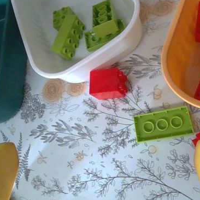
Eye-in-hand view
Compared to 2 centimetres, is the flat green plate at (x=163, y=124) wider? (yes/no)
Yes
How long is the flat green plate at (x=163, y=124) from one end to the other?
Around 6.5 centimetres long.
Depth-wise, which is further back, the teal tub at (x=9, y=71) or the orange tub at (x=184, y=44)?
I'd go with the teal tub.
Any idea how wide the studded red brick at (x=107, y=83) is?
About 5.0 centimetres across.
